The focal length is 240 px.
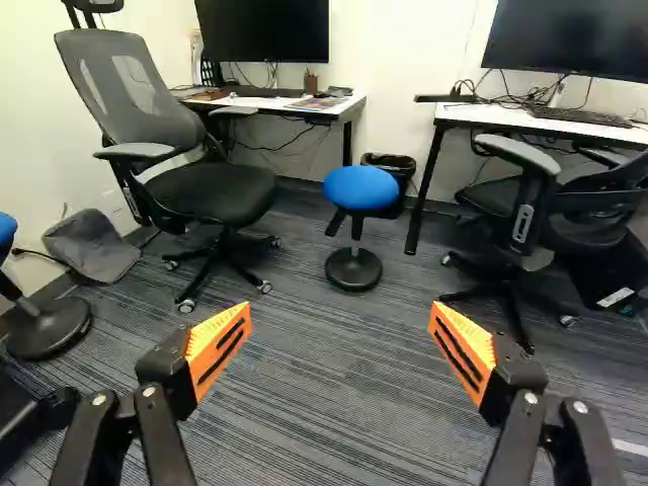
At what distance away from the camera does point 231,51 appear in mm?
1416

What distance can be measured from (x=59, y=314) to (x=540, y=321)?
222.9 centimetres

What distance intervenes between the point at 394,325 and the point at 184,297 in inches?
40.13

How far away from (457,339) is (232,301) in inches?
49.44

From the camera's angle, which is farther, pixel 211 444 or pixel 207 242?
pixel 207 242

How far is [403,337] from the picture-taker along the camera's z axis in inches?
42.71

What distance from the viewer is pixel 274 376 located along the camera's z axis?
3.139 feet

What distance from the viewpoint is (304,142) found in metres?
1.932

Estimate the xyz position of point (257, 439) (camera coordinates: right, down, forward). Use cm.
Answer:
(-25.3, 62.8, 80.0)

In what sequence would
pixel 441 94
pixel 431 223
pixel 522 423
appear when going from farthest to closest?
1. pixel 431 223
2. pixel 441 94
3. pixel 522 423

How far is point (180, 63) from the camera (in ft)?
5.037

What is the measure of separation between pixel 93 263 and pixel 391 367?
1611mm

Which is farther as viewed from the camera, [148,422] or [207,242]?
[207,242]

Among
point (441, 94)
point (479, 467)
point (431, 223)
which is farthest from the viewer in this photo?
point (431, 223)

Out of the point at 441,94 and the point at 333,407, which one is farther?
the point at 441,94

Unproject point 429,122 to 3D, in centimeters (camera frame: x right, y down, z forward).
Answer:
(64.1, -87.0, 158.8)

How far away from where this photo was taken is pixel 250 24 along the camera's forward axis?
1.309 metres

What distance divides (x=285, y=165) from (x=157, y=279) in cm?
133.3

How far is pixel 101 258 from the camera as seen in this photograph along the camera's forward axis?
1309 millimetres

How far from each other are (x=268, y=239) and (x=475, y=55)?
1.570 meters

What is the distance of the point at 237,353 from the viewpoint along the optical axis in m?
1.025

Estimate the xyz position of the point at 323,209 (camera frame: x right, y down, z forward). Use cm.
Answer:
(-7.5, -35.3, 191.3)

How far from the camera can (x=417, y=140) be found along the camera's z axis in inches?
66.29
